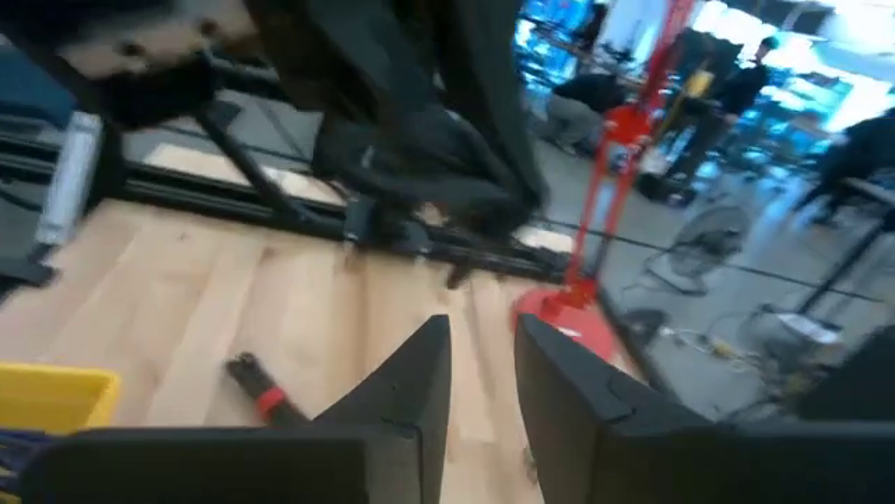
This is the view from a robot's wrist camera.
**If the robot's other arm moved the yellow basket seen at (58,399) into line with this gripper, toward which side of the image would it move it?
[1] right [2] left**
1

**in the image, relative to the yellow basket seen at (58,399), is the red strap seen at (271,398) left or right?
[1] left [2] right**
2

